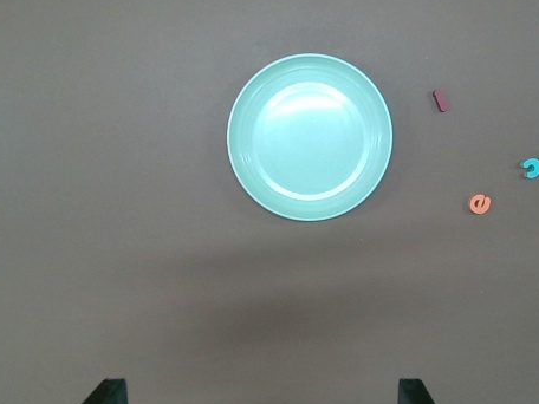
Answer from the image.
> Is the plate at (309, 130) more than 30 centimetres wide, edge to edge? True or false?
false
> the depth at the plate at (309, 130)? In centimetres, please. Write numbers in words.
fifty-six centimetres
